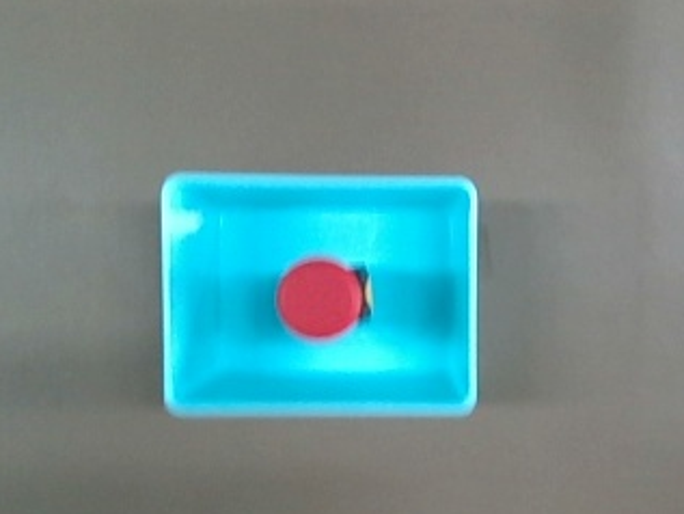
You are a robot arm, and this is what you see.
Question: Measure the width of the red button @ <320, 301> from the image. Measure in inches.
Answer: ~1.5 inches

